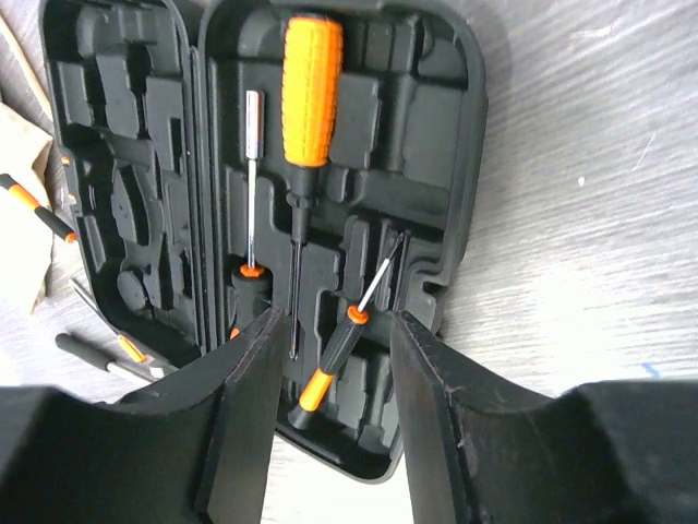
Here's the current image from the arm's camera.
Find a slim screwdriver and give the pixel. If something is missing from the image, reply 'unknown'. column 331, row 366
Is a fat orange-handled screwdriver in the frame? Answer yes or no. yes
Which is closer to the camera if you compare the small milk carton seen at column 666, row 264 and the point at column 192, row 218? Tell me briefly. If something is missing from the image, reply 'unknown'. unknown
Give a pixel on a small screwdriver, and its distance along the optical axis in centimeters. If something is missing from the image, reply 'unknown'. column 38, row 213, 39.9 cm
